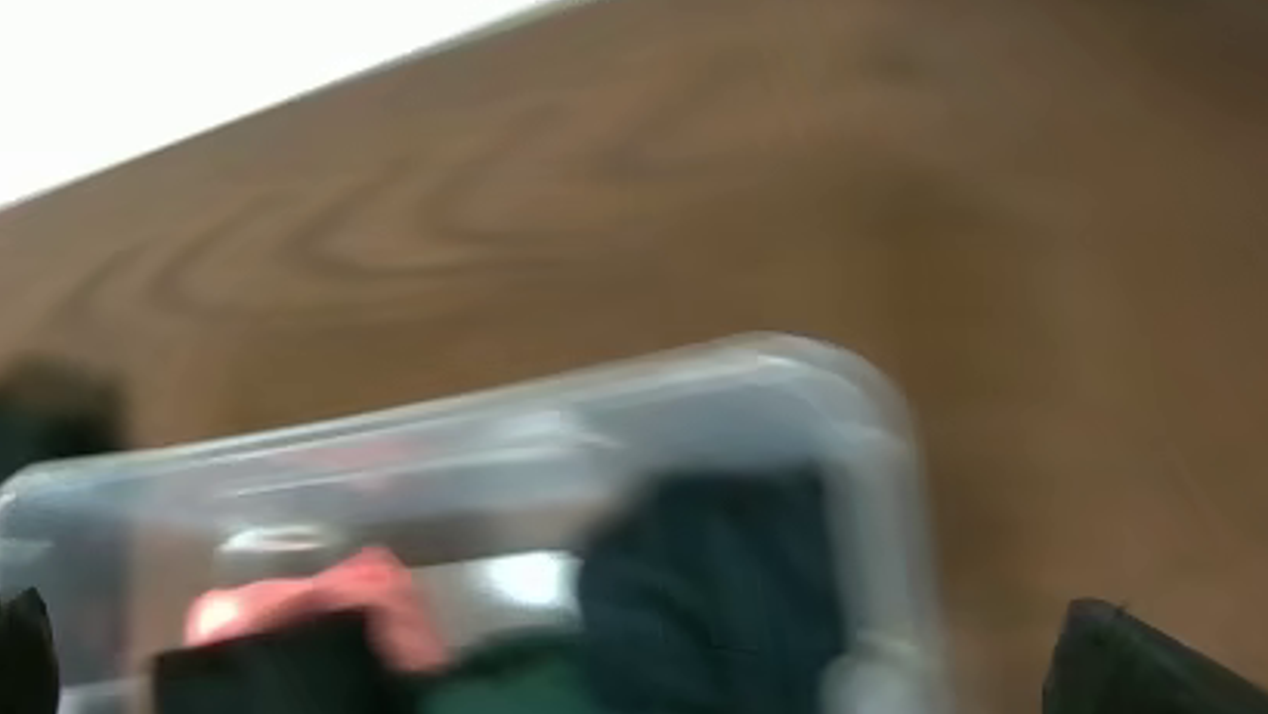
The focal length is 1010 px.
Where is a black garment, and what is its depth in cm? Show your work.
Pixel: (715, 635)
Edge pixels: (586, 669), (824, 669)
Apparent size = 824 − 586 = 238 px
Actual size ≈ 8.4 cm
Distance = focal length × actual size / apparent size = 1010 × 8.4 / 238 = 35.6 cm
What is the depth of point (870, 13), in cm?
46.2
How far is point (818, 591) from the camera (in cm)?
35.6
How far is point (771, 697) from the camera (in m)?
0.348
